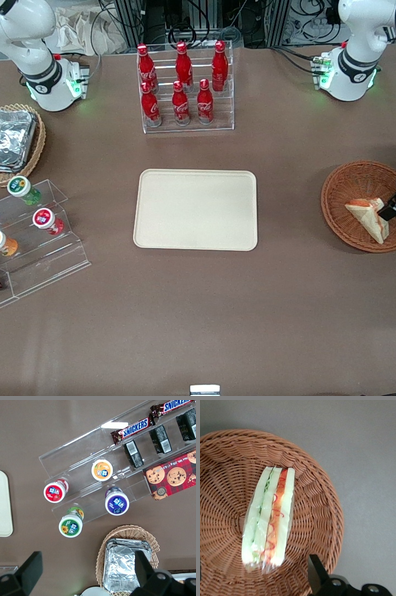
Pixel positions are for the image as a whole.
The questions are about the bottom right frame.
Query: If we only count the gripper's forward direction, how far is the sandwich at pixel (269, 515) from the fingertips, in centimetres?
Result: 7 centimetres
